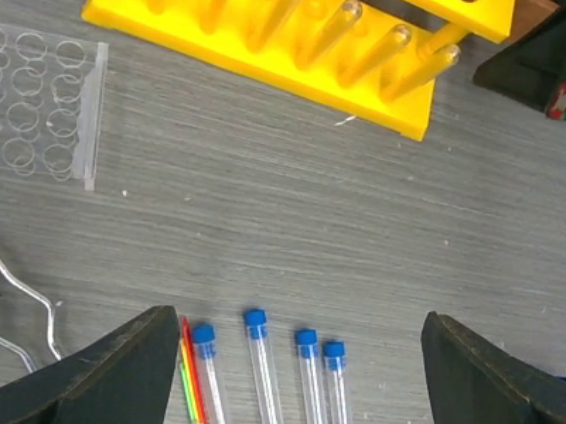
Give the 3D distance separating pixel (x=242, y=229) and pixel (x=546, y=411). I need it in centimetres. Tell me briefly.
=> ~28.2 cm
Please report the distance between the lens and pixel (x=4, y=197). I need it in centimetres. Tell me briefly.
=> 31.0 cm or so.
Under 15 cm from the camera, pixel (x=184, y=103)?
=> Nope.
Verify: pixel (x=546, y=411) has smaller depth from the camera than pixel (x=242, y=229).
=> Yep.
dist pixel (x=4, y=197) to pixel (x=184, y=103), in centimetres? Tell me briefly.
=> Somewhere around 11.7 cm.
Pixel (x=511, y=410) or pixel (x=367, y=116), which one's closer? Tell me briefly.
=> Pixel (x=511, y=410) sits closer.
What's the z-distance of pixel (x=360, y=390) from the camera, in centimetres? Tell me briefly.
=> 35.9 cm, roughly.
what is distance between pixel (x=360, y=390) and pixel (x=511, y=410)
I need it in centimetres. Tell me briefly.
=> Estimated: 29.1 cm.
